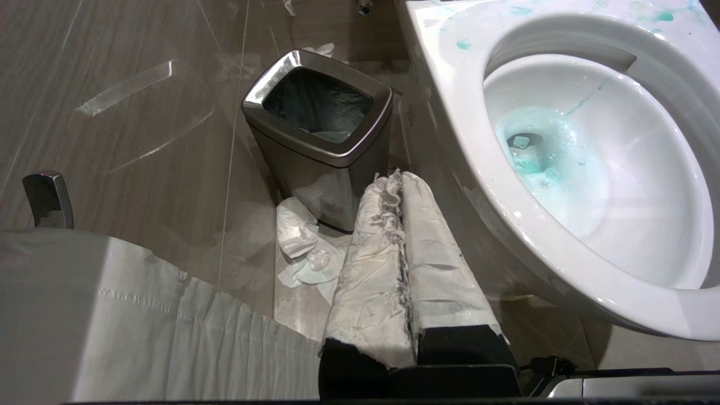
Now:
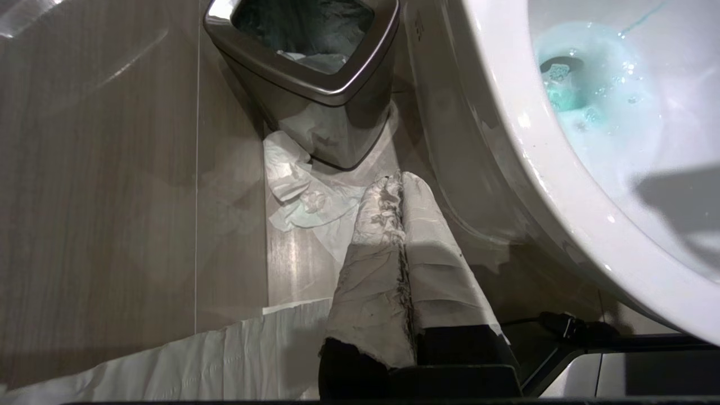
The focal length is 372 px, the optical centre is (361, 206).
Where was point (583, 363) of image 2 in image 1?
[566, 389]
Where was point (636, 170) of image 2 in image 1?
[592, 216]
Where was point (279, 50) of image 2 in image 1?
[297, 127]
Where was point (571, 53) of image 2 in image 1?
[529, 128]
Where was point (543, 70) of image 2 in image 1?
[509, 141]
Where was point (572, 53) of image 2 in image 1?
[530, 128]
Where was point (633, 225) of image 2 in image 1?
[574, 236]
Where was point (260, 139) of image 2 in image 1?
[274, 206]
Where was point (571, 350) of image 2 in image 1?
[555, 377]
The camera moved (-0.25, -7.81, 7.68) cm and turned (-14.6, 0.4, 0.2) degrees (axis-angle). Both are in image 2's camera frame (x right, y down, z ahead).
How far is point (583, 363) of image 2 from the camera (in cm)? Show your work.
Match in image 1: (566, 389)
Lens distortion: small
With the camera's turn undone = (566, 389) rotated by (14.6, -0.4, -0.2) degrees = (546, 281)
Shift in y = 281 - 363 = -82 px
Pixels from centre = 281 - 206 = 75 px
Depth = (focal length * move down - pixels from centre * move ahead) / shift = (372 * (-7.81) - 75 * 7.68) / (-82) = (-2905.32 - 576) / (-82) = -3481.32 / (-82) = 42.5 cm
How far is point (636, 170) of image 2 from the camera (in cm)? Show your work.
Match in image 1: (592, 216)
Lens distortion: small
With the camera's turn undone = (592, 216) rotated by (14.6, -0.4, -0.2) degrees = (594, 119)
Shift in y = 119 - 170 = -51 px
Pixels from centre = 119 - 206 = -87 px
Depth = (focal length * move down - pixels from centre * move ahead) / shift = (372 * (-7.81) - (-87) * 7.68) / (-51) = (-2905.32 - (-668.16)) / (-51) = -2237.16 / (-51) = 43.9 cm
